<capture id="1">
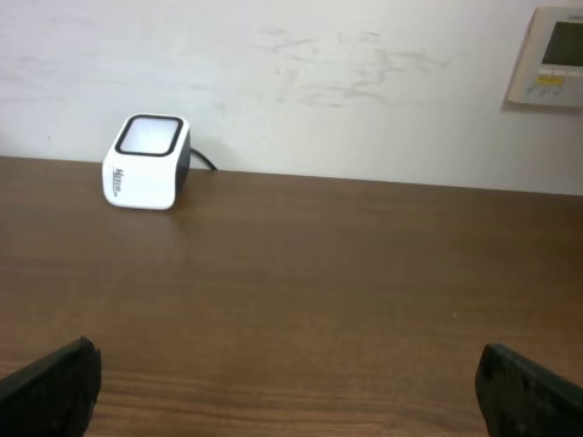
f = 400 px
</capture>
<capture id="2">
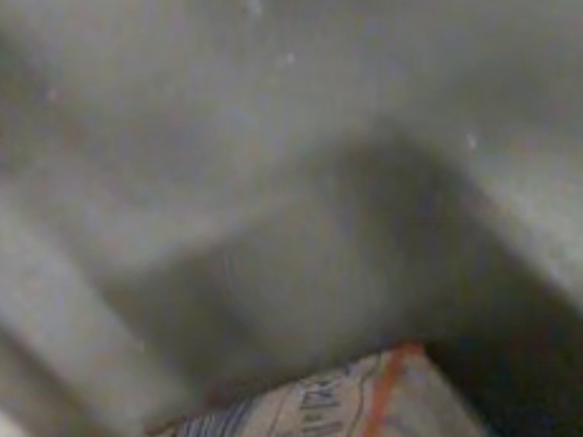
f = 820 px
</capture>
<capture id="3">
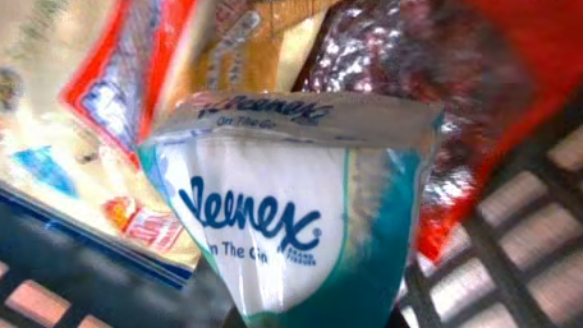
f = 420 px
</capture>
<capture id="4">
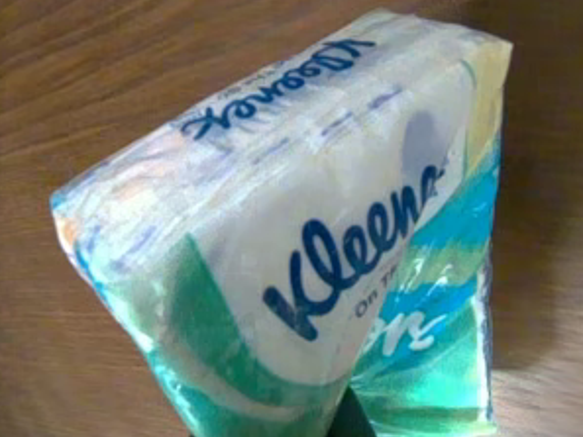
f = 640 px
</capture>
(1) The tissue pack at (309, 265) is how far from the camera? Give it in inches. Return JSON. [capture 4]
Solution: {"result_in": 2.5}
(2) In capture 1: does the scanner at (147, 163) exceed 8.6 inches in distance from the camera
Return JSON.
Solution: {"result": true}
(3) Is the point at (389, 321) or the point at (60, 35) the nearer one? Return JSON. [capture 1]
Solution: {"result": "point at (389, 321)"}
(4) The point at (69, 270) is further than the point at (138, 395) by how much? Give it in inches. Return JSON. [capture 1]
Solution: {"result_in": 4.5}
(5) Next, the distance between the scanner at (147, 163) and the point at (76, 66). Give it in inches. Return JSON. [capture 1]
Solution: {"result_in": 8.4}
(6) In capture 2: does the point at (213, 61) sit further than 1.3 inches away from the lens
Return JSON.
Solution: {"result": true}
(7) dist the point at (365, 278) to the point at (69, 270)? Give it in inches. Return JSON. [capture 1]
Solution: {"result_in": 11.7}
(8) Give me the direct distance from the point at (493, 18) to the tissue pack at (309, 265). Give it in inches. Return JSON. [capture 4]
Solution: {"result_in": 2.2}
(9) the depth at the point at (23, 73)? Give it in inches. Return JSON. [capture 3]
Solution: {"result_in": 6.3}
